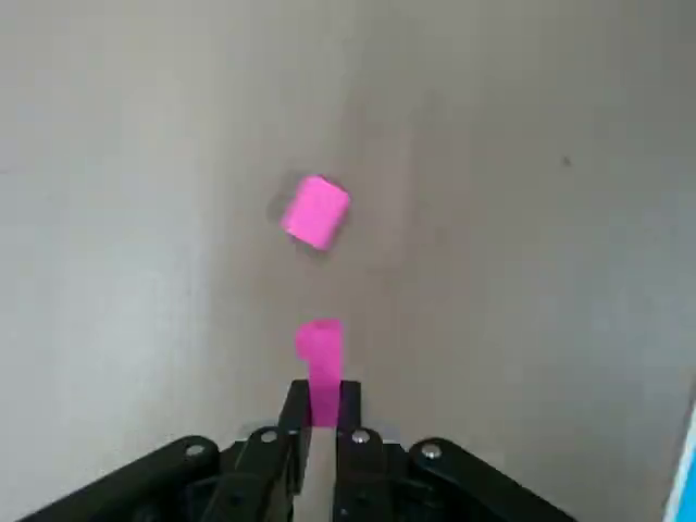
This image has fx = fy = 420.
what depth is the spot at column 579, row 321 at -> approximately 9.8 inches
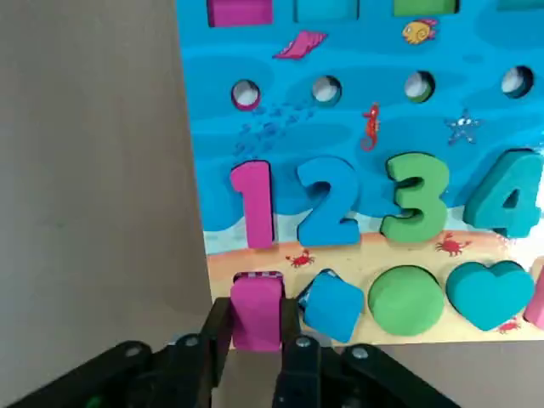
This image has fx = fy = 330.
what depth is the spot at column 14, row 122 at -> approximately 5.8 inches
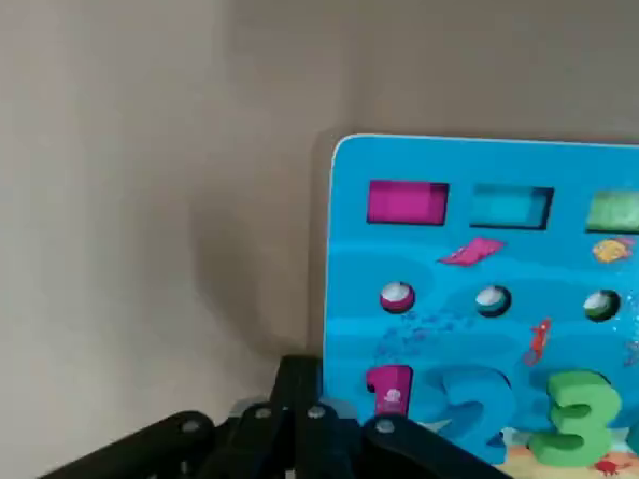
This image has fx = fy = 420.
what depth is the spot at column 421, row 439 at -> approximately 3.8 inches
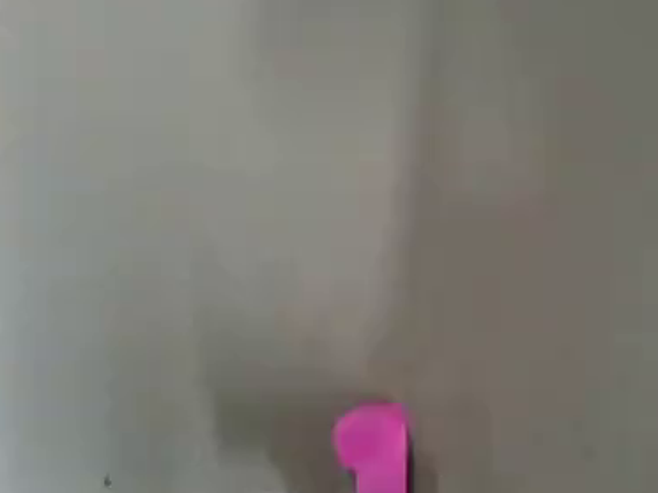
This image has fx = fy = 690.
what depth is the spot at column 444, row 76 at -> approximately 6.0 inches
